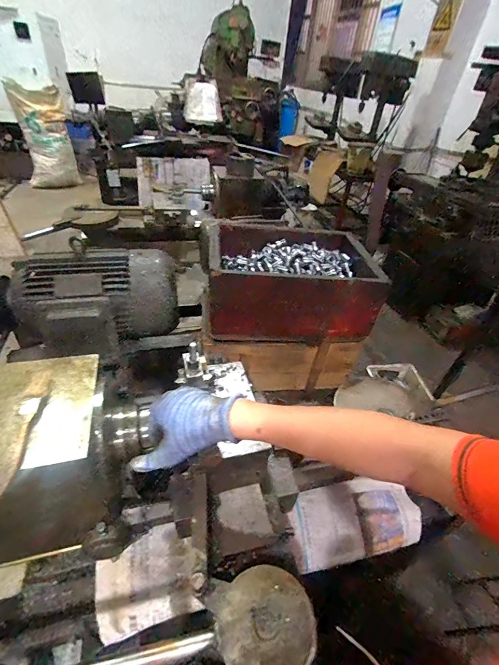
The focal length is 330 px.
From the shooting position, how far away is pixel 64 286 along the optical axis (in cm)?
61.9

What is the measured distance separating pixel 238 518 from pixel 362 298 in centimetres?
43.8

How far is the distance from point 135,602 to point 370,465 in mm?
414

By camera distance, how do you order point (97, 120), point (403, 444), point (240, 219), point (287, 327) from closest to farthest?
1. point (403, 444)
2. point (287, 327)
3. point (240, 219)
4. point (97, 120)

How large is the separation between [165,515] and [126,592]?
0.138 meters

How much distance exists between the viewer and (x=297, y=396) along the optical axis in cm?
80.4

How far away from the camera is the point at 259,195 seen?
51.37 inches

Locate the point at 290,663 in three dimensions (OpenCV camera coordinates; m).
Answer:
(0.040, 0.323, 0.320)

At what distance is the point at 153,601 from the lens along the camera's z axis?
48.7 centimetres

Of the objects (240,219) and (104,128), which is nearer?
(240,219)

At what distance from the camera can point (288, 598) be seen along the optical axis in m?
0.357

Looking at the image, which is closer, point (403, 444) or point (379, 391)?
point (403, 444)

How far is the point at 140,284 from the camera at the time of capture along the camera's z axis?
0.654 meters

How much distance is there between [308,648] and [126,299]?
58.1 cm

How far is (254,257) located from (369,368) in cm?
41.4

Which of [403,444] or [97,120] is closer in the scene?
[403,444]

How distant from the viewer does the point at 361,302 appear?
63.9cm

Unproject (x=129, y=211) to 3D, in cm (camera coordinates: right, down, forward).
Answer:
(-47.1, -47.5, 128.5)

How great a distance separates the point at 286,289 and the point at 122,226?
847 mm

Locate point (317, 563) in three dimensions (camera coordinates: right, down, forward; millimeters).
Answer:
(108, 368, 522)

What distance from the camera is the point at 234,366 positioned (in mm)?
581

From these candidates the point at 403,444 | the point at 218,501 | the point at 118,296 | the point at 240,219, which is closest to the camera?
the point at 403,444

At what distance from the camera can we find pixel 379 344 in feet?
3.030
